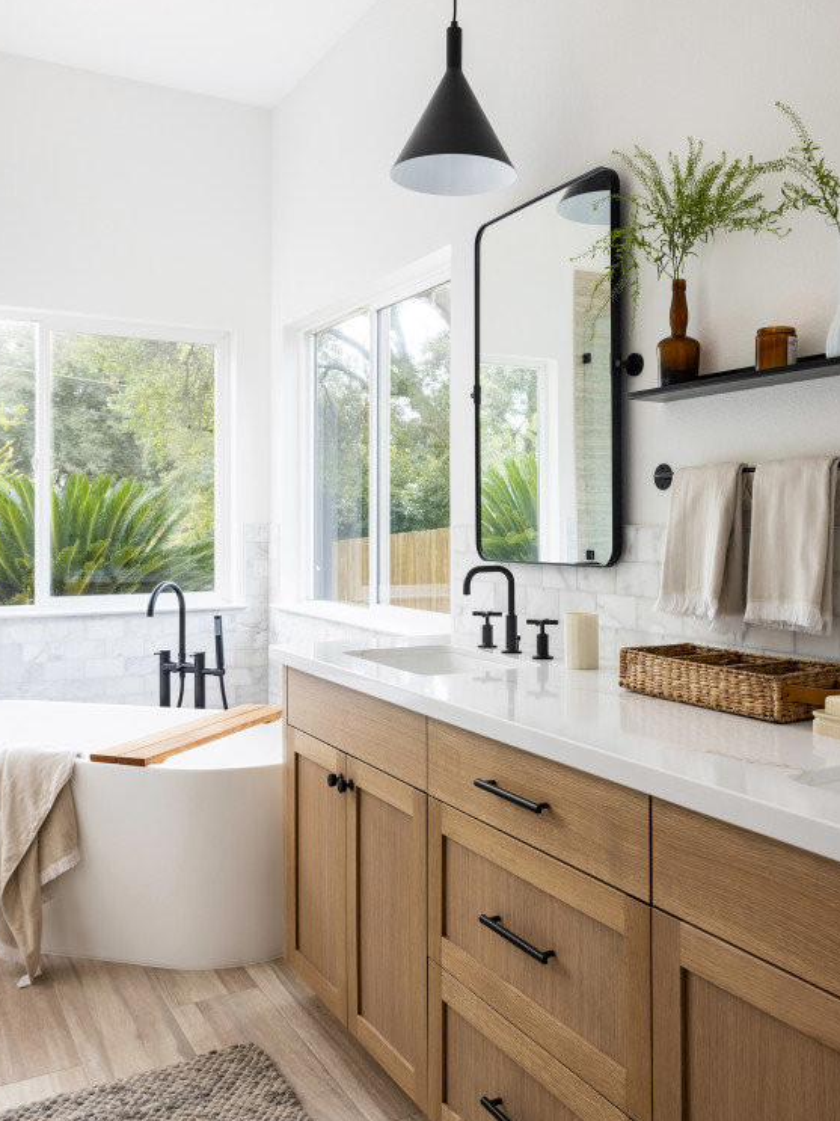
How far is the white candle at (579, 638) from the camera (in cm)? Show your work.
Opposite edges: (581, 612), (581, 670)
Actual span ~ 13.0 cm
Apparent span = 670 - 612 = 58 px
Focal length ~ 1010 px
Distance = focal length * actual span / apparent span = 1010 * 13.0 / 58 = 226.4 cm
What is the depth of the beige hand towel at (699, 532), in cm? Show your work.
Opposite edges: (712, 463), (694, 618)
Actual span ~ 31.1 cm
Apparent span = sqrt((712 - 694)**2 + (618 - 463)**2) = 156 px
Distance = focal length * actual span / apparent span = 1010 * 31.1 / 156 = 201.4 cm
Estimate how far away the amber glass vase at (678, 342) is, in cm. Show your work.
Opposite edges: (673, 279), (680, 384)
Actual span ~ 22.1 cm
Apparent span = sqrt((680 - 673)**2 + (384 - 279)**2) = 105 px
Distance = focal length * actual span / apparent span = 1010 * 22.1 / 105 = 212.6 cm
